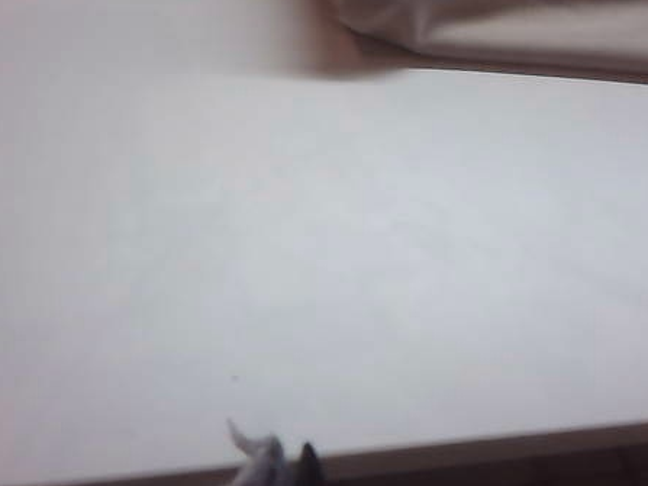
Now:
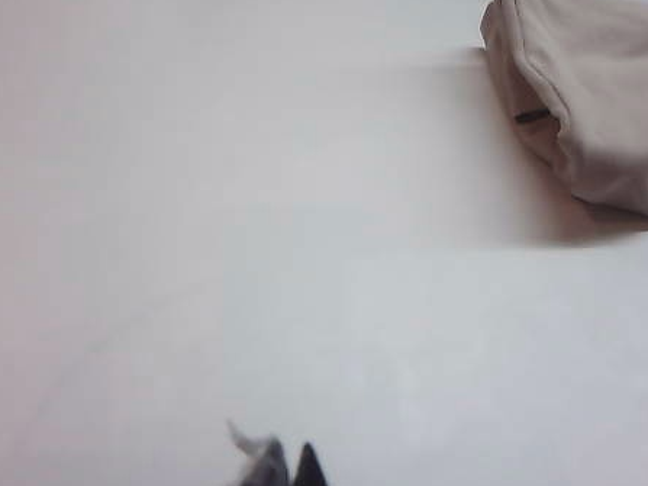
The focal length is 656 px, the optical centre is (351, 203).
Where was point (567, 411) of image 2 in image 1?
[302, 249]
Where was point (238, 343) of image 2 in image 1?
out of view
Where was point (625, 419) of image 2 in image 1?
[358, 257]
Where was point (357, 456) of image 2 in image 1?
[58, 302]
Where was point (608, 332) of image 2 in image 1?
[356, 170]
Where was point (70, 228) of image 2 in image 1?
out of view
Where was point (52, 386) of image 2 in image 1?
out of view
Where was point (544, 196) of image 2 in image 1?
[313, 21]
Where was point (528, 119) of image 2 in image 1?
out of view
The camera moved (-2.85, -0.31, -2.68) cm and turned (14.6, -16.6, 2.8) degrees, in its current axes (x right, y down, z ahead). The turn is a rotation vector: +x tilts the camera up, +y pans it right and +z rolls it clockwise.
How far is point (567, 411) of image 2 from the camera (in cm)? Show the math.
In image 1: (302, 249)
Lens distortion: small
Without the rotation = (302, 249) rotated by (-14.6, 16.6, -2.8) degrees = (505, 426)
Shift in x = 505 - 567 = -62 px
Pixels from centre = 505 - 351 = 154 px
Depth = (focal length · move right - pixels from centre · move ahead) / shift = (656 · (-2.85) - 154 · (-2.68)) / (-62) = (-1869.6 - (-412.72)) / (-62) = -1456.88 / (-62) = 23.5 cm
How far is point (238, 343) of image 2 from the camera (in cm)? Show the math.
In image 1: out of view, so can't triangulate
Depth ≈ 26.6 cm
